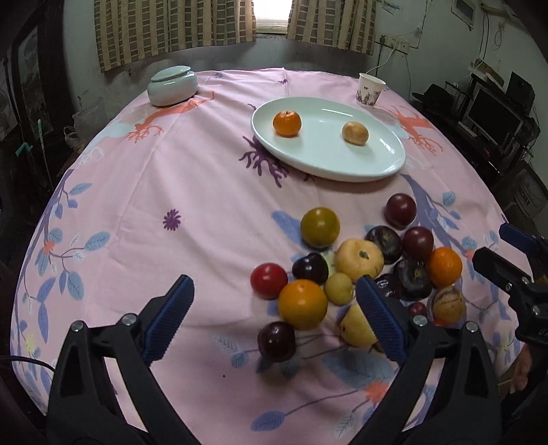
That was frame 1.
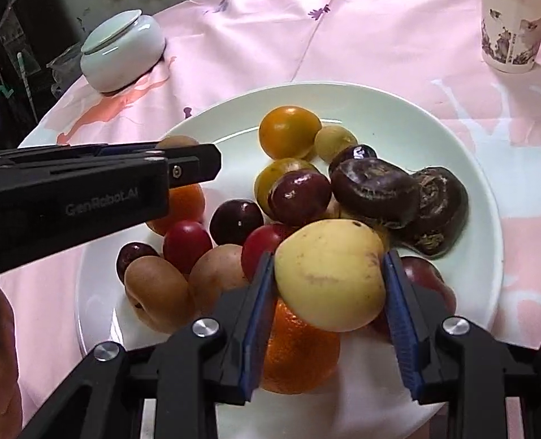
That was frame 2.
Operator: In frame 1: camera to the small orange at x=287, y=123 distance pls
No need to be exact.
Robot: About 0.30 m.
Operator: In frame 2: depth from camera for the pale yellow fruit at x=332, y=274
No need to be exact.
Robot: Its depth is about 0.11 m.
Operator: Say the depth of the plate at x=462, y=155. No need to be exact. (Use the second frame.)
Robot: 0.17 m or so.
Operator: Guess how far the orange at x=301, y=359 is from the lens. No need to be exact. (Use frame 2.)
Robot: Roughly 0.13 m.
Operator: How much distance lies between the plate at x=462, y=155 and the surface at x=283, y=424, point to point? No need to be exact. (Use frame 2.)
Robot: approx 0.17 m
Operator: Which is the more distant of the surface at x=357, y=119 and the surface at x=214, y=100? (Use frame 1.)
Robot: I'd go with the surface at x=214, y=100.
